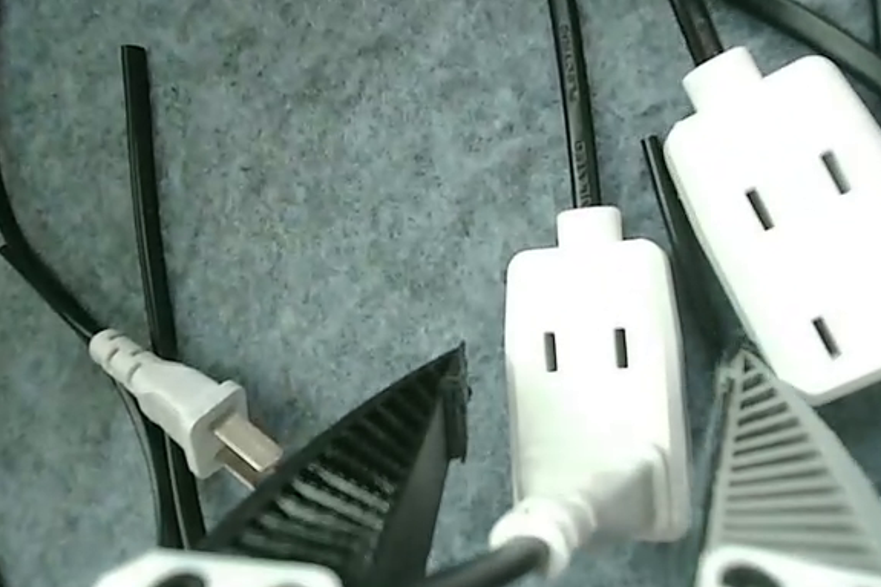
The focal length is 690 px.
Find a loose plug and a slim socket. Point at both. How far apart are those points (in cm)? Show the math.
Loose plug: at (196, 416), depth ≈ 13.7 cm
Slim socket: at (587, 354), depth ≈ 11.6 cm
Offset across the image ≈ 7.6 cm
Depth offset = 13.7 - 11.6 = 2.1 cm
Straight-line distance = √(offset across the image² + depth offset²) = √(7.6² + 2.1²) = 7.9 cm
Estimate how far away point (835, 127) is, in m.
0.104
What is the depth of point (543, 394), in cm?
11.8
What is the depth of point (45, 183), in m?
0.177
